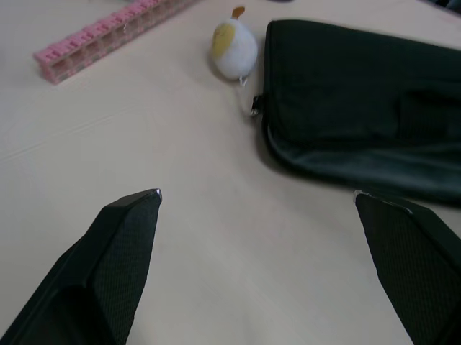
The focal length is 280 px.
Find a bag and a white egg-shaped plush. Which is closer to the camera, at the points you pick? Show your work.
Bag: at (332, 107), depth ≈ 29.4 cm
White egg-shaped plush: at (234, 47), depth ≈ 35.1 cm
Comparison: 29.4 < 35.1
Closer: bag
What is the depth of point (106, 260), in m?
0.062
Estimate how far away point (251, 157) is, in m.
0.291
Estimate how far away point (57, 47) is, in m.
0.324
